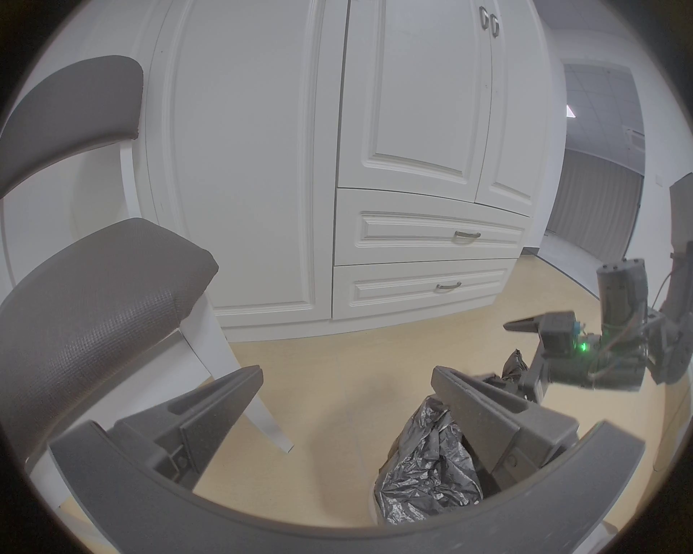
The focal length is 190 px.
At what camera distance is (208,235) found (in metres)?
0.343

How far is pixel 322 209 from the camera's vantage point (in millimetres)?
377

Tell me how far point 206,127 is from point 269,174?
0.524ft

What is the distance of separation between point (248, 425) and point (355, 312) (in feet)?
1.366

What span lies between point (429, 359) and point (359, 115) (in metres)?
0.662

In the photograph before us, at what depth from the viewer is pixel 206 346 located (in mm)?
106

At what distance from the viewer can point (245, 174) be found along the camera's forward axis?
0.995ft

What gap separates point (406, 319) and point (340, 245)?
390 millimetres

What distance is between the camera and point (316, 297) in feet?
1.622

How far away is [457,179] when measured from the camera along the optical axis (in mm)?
403

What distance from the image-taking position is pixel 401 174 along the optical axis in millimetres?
371

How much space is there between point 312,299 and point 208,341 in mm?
388

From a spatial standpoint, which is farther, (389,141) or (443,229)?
(443,229)

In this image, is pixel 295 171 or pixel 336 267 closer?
pixel 295 171

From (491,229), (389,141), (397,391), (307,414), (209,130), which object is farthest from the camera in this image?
(491,229)

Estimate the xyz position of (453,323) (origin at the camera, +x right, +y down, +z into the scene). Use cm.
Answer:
(42.4, 18.3, 66.7)

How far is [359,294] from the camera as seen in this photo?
523 mm

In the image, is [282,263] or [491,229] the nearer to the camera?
[282,263]

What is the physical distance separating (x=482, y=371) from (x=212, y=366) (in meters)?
0.690

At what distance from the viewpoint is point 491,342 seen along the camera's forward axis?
57.5cm

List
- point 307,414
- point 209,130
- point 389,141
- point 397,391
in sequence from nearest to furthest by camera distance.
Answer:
point 209,130 → point 389,141 → point 307,414 → point 397,391

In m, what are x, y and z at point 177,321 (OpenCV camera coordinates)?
(-0.081, 0.021, 0.070)

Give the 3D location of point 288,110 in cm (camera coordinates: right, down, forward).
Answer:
(-10.5, -30.2, 26.0)
